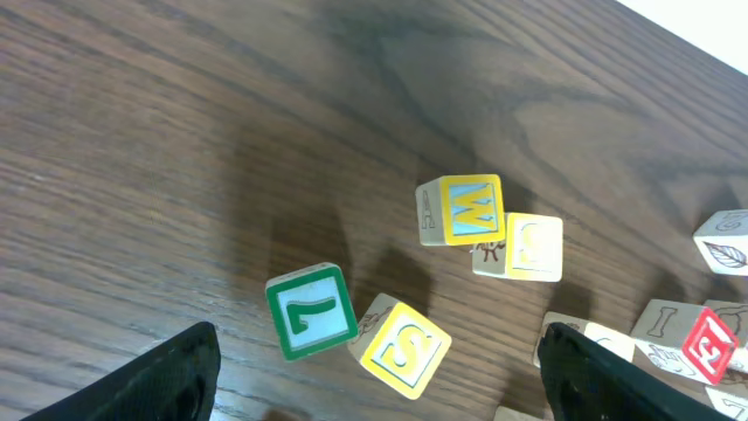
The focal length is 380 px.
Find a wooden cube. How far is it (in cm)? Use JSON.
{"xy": [399, 346], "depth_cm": 15.3}
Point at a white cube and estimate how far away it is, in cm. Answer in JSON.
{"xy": [720, 237], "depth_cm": 22.3}
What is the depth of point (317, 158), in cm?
18.1
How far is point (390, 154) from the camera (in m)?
0.19
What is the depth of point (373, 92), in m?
0.19
